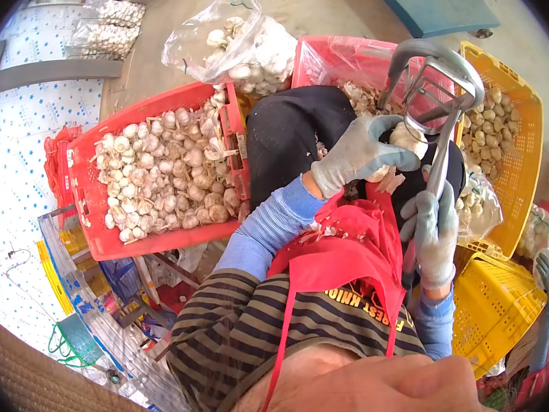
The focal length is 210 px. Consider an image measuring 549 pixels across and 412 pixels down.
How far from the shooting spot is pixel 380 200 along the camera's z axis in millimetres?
453

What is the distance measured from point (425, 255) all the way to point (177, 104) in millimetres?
701

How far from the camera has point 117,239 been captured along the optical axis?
618mm

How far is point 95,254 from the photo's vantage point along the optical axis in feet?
1.72

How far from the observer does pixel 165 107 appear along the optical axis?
0.55 meters

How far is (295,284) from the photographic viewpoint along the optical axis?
0.795 feet

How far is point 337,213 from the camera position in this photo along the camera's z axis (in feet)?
1.46

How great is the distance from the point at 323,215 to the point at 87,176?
2.614ft

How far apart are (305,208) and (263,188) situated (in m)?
0.14

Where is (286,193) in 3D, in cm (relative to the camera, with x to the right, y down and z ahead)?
(1.8, -1.8, 32.0)

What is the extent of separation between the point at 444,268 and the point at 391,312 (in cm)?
9.1

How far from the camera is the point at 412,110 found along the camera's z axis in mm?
463

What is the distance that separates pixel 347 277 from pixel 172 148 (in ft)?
2.14

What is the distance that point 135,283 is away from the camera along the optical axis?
2.957 feet

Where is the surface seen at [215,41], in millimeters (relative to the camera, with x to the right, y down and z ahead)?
(-159, -447, 426)

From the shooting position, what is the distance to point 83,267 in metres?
1.13

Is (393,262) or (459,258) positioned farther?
(459,258)

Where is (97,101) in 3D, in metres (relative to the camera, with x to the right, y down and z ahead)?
(-1.771, -1.063, 1.352)

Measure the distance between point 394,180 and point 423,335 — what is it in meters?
0.27
